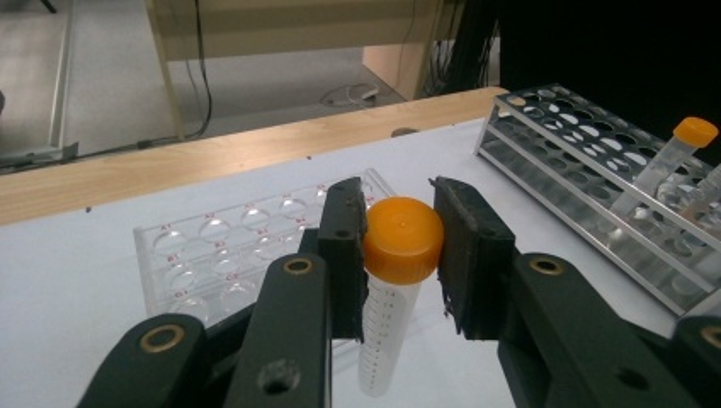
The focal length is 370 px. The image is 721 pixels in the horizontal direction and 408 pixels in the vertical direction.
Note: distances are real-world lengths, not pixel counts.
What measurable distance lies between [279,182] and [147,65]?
2102 millimetres

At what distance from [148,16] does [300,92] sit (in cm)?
82.5

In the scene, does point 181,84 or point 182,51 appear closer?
point 182,51

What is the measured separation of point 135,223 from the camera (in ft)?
0.983

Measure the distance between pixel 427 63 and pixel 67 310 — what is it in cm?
174.8

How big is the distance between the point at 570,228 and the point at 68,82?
224.3 centimetres

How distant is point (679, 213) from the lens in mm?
263

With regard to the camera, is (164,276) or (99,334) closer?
(164,276)

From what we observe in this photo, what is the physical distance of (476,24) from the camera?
133.2cm

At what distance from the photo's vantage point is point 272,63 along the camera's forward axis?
7.098ft

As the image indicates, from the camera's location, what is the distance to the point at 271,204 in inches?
9.08

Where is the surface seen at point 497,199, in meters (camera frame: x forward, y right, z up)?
(0.369, 0.137, 0.005)

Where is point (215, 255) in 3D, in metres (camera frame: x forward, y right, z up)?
(0.198, -0.078, -0.028)

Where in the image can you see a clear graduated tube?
(386, 332)

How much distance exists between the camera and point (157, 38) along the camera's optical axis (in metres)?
1.244

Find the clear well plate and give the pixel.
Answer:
(213, 247)

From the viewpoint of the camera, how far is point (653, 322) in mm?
280

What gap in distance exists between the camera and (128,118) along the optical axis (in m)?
1.605
